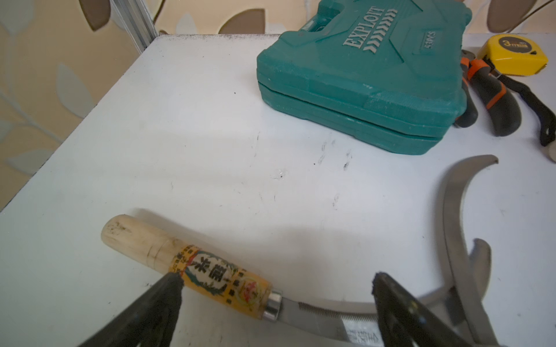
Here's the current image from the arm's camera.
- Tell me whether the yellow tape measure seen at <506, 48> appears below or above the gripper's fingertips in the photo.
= above
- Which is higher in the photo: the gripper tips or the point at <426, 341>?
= the gripper tips
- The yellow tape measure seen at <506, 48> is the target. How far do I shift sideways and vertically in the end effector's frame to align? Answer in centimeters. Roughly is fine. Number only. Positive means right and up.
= [+29, +11]
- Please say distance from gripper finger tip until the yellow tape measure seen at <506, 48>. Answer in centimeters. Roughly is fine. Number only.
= 38
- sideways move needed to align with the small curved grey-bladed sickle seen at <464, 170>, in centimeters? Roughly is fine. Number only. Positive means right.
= +17
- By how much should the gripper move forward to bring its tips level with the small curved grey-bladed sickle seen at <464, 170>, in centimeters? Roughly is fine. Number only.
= 10
